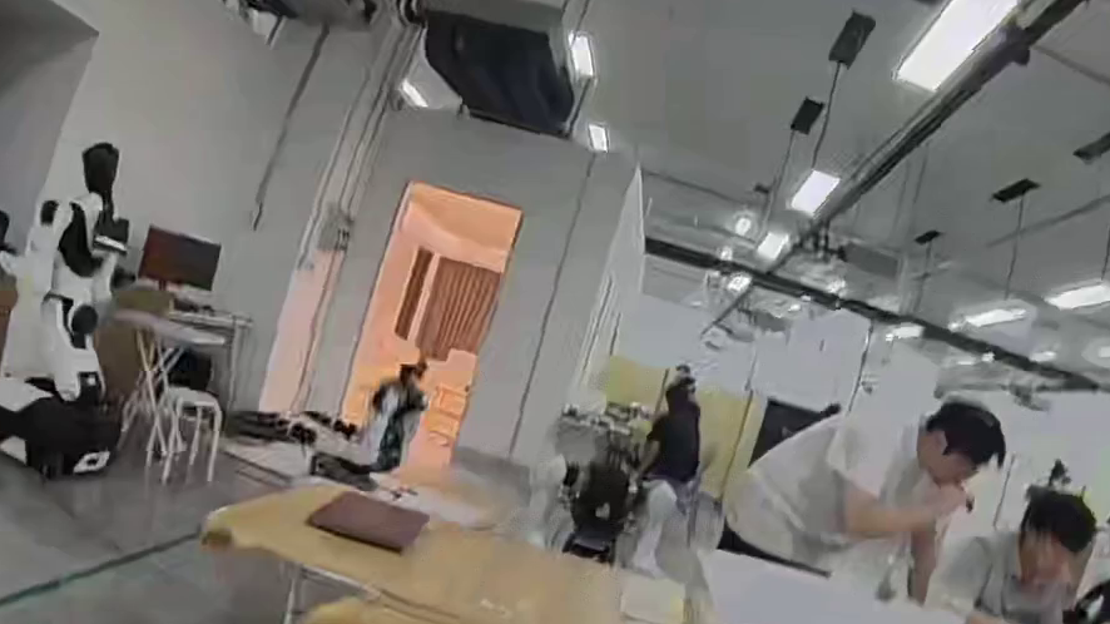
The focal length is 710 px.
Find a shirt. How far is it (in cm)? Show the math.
Pixel: (789, 494)
Edges: (727, 517), (922, 470)
Span in the image = sqrt((922 - 727)^2 + (517 - 470)^2) = 201 px
Physical span: about 63.6 cm
Depth = focal length * physical span / span in the image = 710 * 63.6 / 201 = 224.7 cm
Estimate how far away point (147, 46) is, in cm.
371.1
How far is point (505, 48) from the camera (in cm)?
485.2
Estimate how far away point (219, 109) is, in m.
4.697
